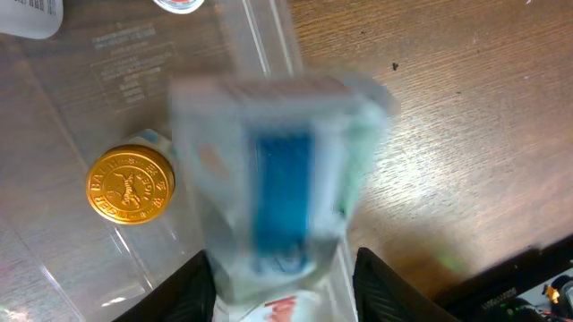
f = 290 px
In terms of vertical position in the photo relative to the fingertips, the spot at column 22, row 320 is further down.
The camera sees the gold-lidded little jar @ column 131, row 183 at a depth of 5.5 inches.
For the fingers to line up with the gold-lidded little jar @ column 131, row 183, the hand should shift 2.9 inches left.
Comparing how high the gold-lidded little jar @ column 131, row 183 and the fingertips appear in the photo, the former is higher.
